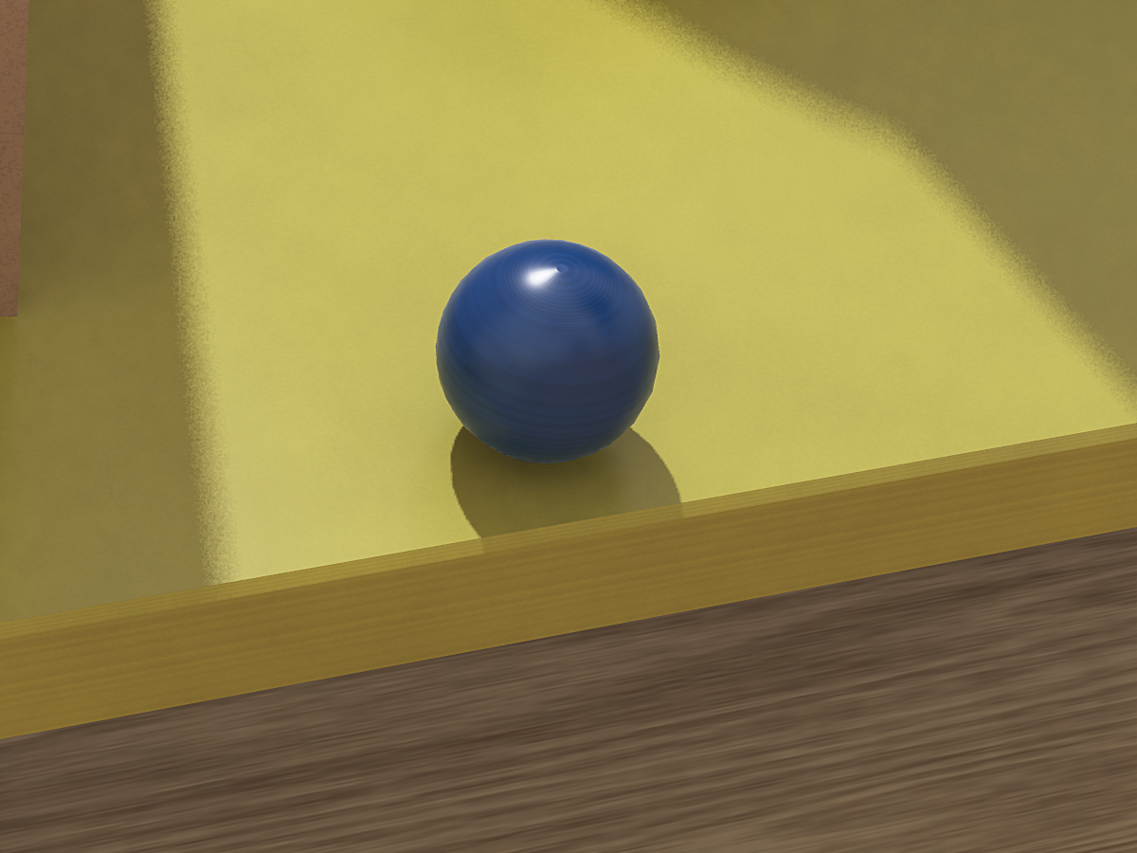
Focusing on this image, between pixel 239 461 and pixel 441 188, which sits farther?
pixel 441 188

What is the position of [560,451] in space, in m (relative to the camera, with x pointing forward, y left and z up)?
(0.631, 0.001, -0.004)

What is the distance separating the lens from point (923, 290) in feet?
2.283

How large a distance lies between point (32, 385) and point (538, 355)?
3.72 inches

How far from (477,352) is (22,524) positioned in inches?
3.31

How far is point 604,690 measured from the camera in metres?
1.865

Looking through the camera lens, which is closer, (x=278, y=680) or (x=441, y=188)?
(x=278, y=680)

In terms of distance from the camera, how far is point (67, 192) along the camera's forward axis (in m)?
0.683

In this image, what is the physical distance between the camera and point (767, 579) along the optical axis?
667 millimetres

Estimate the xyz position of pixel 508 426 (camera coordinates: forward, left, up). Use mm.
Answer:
(627, 10, 0)

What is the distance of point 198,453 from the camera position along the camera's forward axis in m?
0.638

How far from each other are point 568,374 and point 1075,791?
1281 mm

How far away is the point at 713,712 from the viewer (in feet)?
6.118

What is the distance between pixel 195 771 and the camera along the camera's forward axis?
179.0 cm

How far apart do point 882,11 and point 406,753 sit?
1.099 metres

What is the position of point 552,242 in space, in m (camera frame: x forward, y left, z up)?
(0.634, 0.003, 0.033)

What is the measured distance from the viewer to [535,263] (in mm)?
627

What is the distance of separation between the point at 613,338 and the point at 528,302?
0.016 m

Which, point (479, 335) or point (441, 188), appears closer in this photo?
point (479, 335)

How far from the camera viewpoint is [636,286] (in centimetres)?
63.6

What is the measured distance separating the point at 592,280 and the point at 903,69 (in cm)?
14.4
